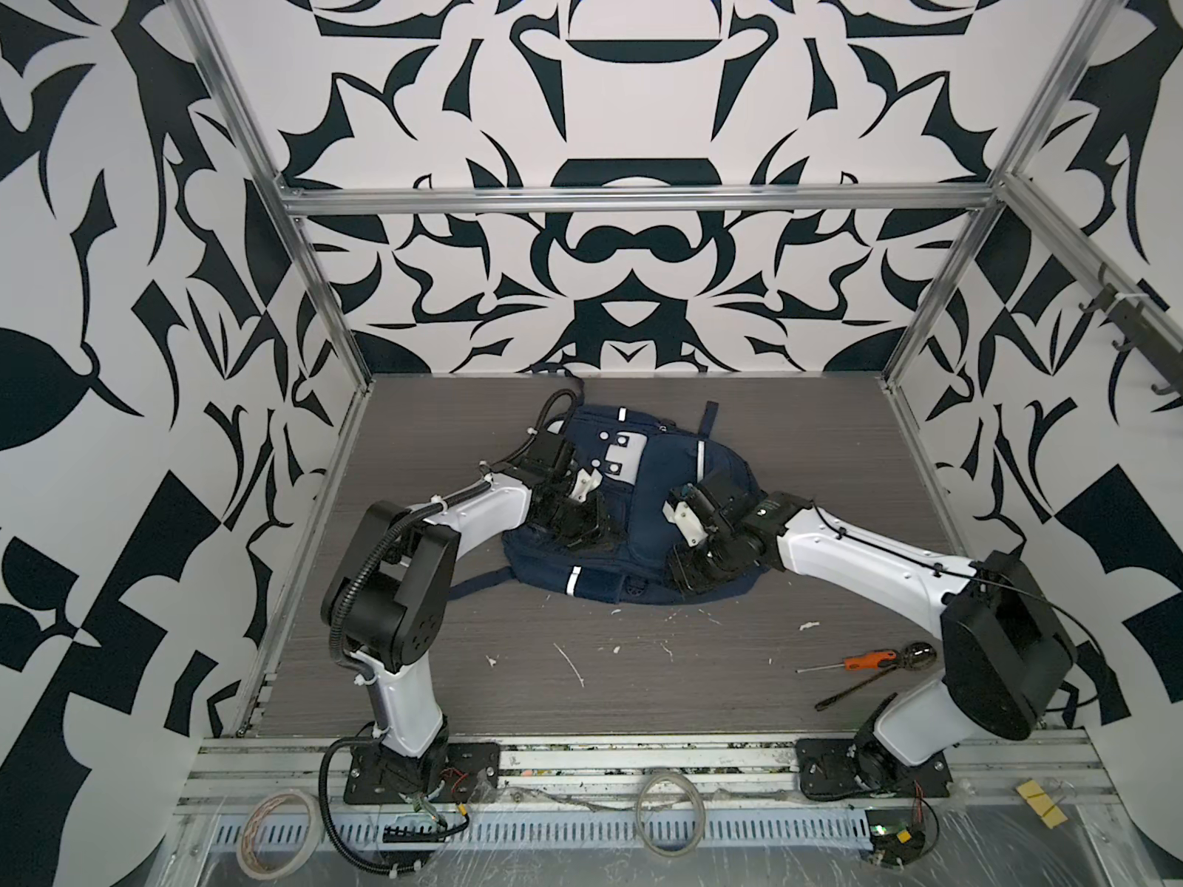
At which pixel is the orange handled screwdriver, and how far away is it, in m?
(857, 663), 0.836 m
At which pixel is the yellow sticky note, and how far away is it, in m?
(1041, 803), 0.721 m
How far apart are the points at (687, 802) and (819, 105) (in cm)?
102.0
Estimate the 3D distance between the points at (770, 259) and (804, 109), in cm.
27.2
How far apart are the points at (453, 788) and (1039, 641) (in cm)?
68.9
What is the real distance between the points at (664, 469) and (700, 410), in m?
0.259
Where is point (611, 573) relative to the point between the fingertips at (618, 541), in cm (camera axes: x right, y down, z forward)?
-1.2, 5.0, -1.3
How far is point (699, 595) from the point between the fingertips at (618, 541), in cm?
15.3
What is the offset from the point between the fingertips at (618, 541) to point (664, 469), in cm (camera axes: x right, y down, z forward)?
8.2, -11.4, 6.6
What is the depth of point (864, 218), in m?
1.015
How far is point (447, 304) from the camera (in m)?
1.149
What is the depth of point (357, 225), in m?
1.011
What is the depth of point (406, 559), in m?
0.547
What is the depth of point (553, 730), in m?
0.794
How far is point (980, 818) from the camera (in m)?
0.724
